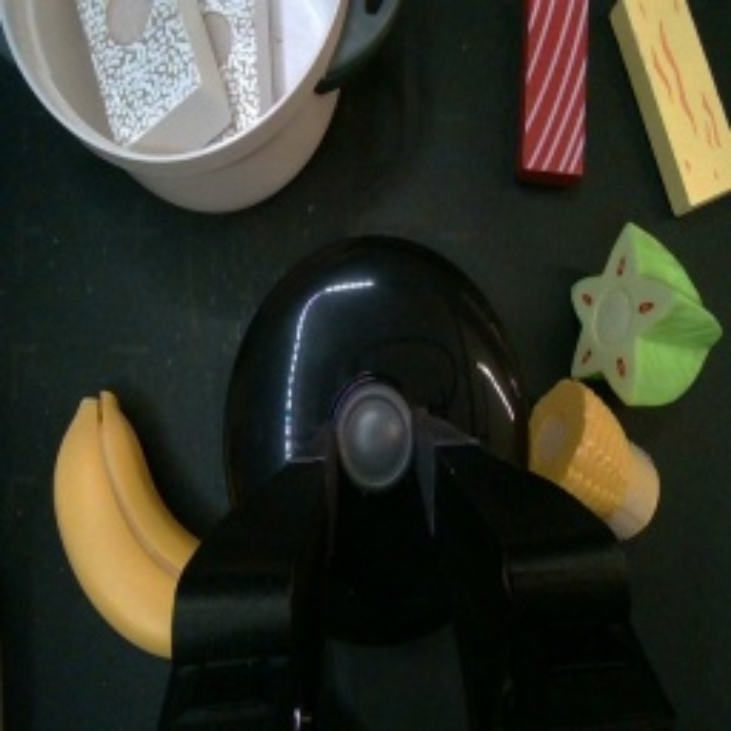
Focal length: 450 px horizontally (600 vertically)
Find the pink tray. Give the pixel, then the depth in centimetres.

I can't see the pink tray here.

How much distance separates the camera from the spot at pixel (89, 412) in centimetres? Reply in plain English.

The z-distance from the camera to the spot at pixel (89, 412) is 16.9cm.

Between the spot at pixel (272, 249) and the spot at pixel (75, 372), how far is it in centimetres? Reply in plain English.

Between the spot at pixel (75, 372) and the spot at pixel (272, 249), the distance is 9.3cm.

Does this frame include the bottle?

no

Find a pot and give the pixel.

(201, 101)

